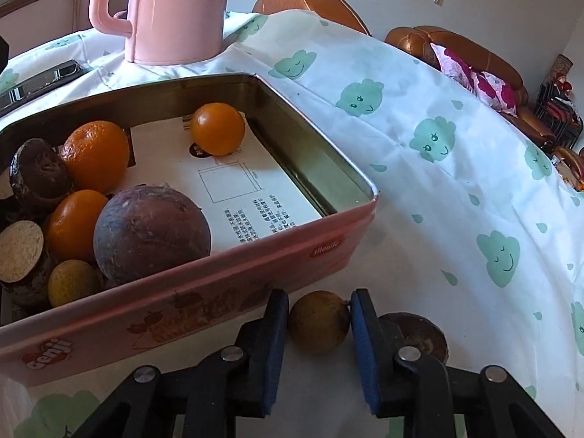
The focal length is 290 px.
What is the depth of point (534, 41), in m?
2.397
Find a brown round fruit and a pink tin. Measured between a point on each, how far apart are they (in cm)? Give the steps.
Brown round fruit: at (319, 316), depth ~ 11.1 cm
Pink tin: at (124, 321), depth ~ 7.9 cm
Offset across the image ~ 6.6 cm
Depth offset = 11.1 - 7.9 = 3.2 cm
Total distance = sqrt(offset across the image**2 + depth offset**2) = sqrt(6.6**2 + 3.2**2) = 7.3 cm
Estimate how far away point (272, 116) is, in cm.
19.2
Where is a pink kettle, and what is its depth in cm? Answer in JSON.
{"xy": [172, 23], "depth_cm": 25.5}
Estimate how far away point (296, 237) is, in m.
0.107
